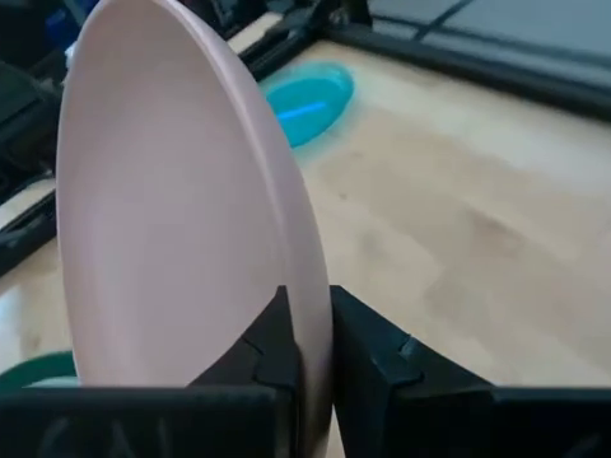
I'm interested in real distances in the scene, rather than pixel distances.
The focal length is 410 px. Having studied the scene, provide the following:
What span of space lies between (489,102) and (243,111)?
356 millimetres

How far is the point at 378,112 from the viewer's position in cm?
42.8

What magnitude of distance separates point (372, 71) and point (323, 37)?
0.131 meters

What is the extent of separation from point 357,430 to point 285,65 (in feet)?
1.813

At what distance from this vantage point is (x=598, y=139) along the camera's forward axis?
0.317 meters

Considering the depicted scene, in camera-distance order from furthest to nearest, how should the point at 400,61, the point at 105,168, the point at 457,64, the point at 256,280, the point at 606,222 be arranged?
1. the point at 400,61
2. the point at 457,64
3. the point at 606,222
4. the point at 105,168
5. the point at 256,280

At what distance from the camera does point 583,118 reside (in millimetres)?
332

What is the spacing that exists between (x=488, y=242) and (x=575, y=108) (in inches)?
5.33

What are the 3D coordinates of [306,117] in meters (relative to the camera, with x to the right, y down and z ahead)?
(0.000, -0.124, 0.462)

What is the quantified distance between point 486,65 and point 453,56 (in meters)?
0.038

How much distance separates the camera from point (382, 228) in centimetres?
33.2

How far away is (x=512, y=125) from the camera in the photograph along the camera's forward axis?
353mm

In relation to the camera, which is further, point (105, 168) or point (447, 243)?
point (447, 243)

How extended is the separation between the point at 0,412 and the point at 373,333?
0.193 feet

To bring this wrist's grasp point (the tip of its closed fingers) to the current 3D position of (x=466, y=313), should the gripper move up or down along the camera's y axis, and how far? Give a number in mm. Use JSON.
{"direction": "down", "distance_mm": 34}

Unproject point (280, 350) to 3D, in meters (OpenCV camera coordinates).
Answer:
(-0.004, 0.020, 0.069)

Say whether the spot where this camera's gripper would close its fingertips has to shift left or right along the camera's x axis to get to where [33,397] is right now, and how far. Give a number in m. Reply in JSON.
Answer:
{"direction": "left", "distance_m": 0.023}

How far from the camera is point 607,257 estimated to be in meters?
0.261

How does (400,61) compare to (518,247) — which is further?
(400,61)

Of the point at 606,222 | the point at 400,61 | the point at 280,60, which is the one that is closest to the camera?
the point at 606,222

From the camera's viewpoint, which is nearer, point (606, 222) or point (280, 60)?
point (606, 222)

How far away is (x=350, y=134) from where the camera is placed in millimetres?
421

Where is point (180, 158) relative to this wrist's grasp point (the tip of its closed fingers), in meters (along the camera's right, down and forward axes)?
(-0.048, -0.046, 0.043)

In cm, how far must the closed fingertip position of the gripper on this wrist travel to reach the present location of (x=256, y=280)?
2.5

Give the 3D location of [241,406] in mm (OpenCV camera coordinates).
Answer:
(-5, 15, 34)

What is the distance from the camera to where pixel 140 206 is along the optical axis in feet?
0.578

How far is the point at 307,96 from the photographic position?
0.490 meters
